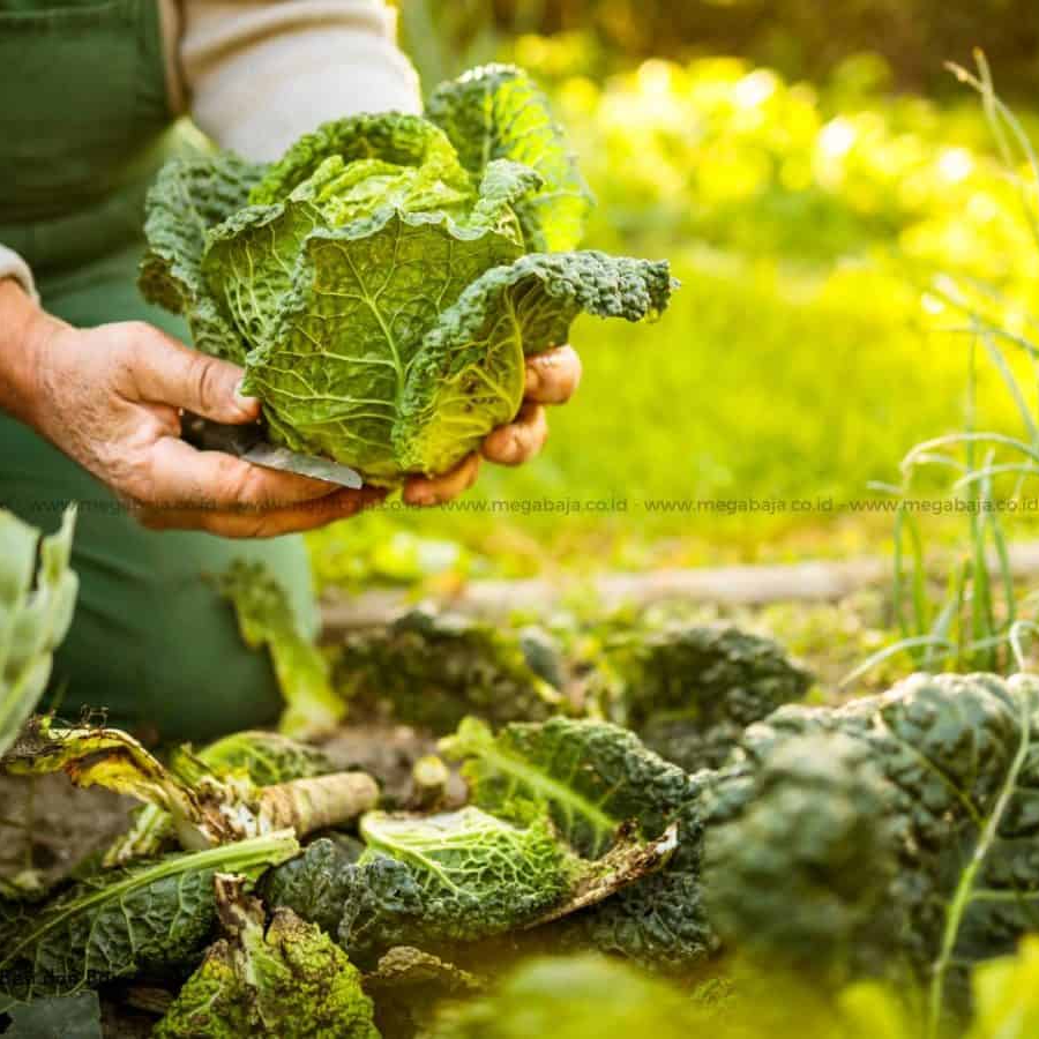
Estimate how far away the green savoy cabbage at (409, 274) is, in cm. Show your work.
Edges: (194, 348), (540, 93)
True span ≈ 20.4 cm
Span in the image = √((540 − 194)² + (348 − 93)²) = 430 px
Focal length ≈ 2560 px
Depth = focal length × true span / span in the image = 2560 × 20.4 / 430 = 121.5 cm
